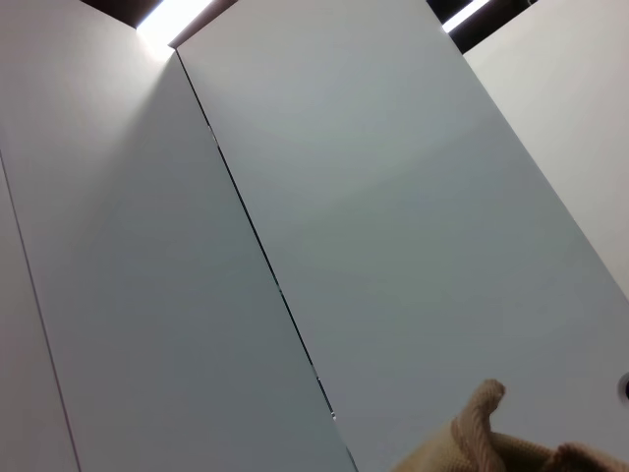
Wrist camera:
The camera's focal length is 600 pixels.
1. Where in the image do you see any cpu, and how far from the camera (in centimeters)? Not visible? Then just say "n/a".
n/a
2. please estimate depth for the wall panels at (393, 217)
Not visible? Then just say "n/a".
90.4 centimetres.
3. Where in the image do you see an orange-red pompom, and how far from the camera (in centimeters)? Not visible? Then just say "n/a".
n/a
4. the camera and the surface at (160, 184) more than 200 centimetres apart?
No.
